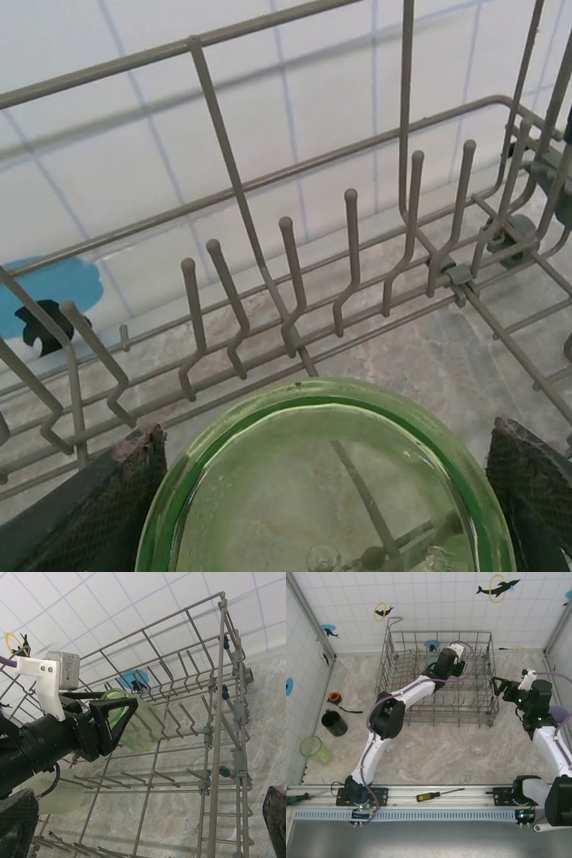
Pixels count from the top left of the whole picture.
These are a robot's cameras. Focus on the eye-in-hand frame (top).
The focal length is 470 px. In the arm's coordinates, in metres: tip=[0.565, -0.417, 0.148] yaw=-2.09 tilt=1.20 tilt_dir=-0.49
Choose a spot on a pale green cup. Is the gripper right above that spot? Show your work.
Pale green cup: pixel (323, 489)
Going straight down, the gripper lands at: (328, 448)
Gap right in the picture ~ -0.001 m
Gap up in the picture ~ -0.008 m
Picture right, in the arm's axes = (cos(yaw), sin(yaw)) = (cos(-2.09), sin(-2.09)) = (-0.496, -0.868)
Picture up, in the arm's axes = (-sin(yaw), cos(yaw)) = (0.868, -0.496)
Move = gap right * picture right + gap up * picture up = -0.001 * (-0.496, -0.868) + (-0.008) * (0.868, -0.496) = (-0.006, 0.005) m
Target = tip + move = (0.565, -0.417) + (-0.006, 0.005) = (0.559, -0.412) m
Distance to move = sqrt((-0.006)**2 + 0.005**2) = 0.008 m
Lined up (within 0.02 m)? 0.008 < 0.02, so yes
